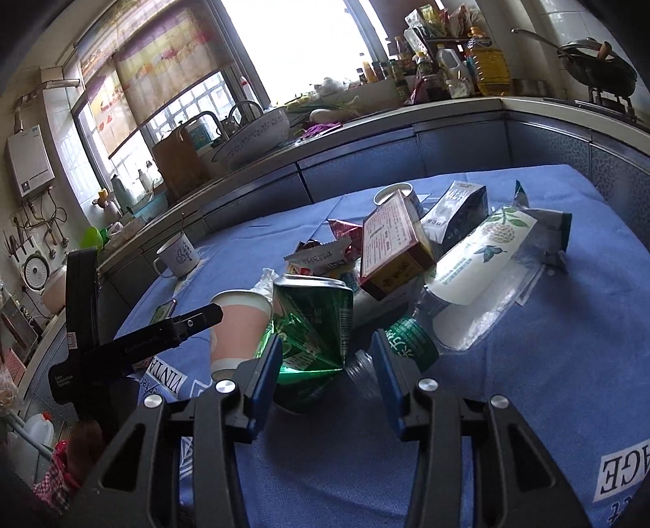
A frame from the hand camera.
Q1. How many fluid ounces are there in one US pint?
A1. One US pint is 16 US fluid ounces.

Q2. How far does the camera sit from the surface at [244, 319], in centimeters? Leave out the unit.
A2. 22.6

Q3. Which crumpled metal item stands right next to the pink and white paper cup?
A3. A crushed green can

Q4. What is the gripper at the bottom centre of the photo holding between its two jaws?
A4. Nothing, the jaws look open

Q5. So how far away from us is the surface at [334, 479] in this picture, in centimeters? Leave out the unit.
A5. 13.7

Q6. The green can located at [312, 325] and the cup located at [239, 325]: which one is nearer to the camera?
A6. green can

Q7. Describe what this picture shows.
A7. A robot gripper faces a pile of empty packaging, cups and a crushed can on a cloth-covered table in a kitchen.

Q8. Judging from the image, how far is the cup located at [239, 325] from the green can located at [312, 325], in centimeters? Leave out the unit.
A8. 8.6

